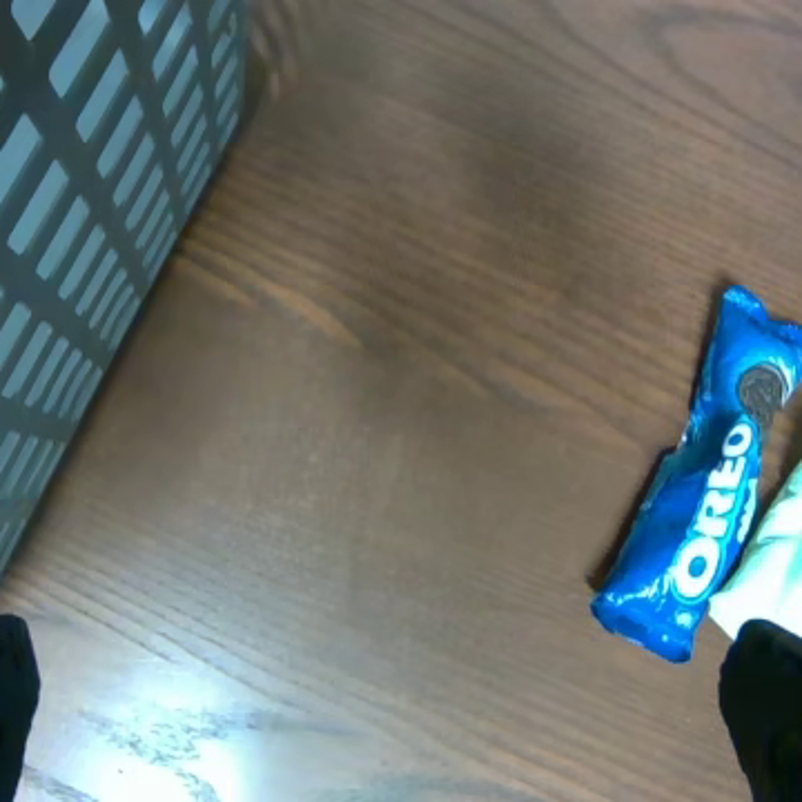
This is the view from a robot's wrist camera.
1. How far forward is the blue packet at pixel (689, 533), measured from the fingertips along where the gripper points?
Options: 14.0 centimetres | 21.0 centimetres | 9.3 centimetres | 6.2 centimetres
21.0 centimetres
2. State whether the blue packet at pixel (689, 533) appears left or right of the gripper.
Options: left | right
right
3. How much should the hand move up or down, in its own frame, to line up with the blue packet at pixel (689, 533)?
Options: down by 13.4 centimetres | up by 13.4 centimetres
down by 13.4 centimetres
